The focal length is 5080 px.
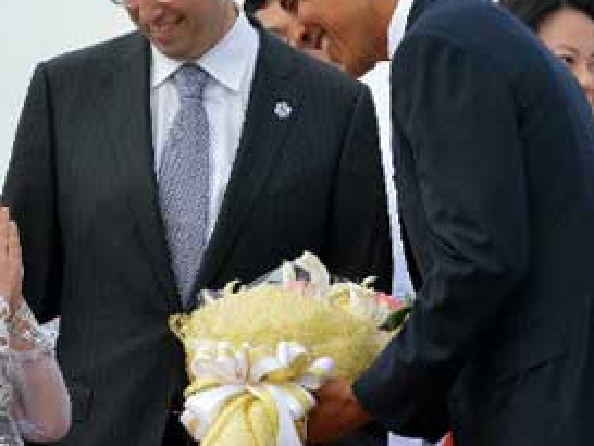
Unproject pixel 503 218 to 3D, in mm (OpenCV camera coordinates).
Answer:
(306, -6, 7509)

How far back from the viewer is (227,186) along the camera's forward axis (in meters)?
9.24

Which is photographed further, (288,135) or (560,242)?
(288,135)

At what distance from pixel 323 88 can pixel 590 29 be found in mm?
1593

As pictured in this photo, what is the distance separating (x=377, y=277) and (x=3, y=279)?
100 centimetres

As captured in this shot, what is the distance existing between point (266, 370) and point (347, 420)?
11.8 inches

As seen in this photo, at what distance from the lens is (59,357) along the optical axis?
9.48m

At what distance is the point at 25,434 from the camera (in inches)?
356

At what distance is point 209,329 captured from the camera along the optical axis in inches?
314

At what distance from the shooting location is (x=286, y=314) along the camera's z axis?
7.91 metres

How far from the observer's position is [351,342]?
813 centimetres

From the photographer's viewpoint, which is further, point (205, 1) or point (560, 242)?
point (205, 1)

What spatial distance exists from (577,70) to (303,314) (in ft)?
10.1

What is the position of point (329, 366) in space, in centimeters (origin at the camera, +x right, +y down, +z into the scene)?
(5, 23, 802)

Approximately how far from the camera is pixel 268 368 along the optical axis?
787 cm

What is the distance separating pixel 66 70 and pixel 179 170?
15.8 inches

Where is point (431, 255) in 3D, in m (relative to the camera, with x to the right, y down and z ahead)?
(0.21, 0.05, 7.73)

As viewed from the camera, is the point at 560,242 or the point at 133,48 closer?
the point at 560,242

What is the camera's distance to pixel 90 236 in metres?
9.32

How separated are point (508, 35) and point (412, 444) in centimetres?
323

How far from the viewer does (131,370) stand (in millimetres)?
9214
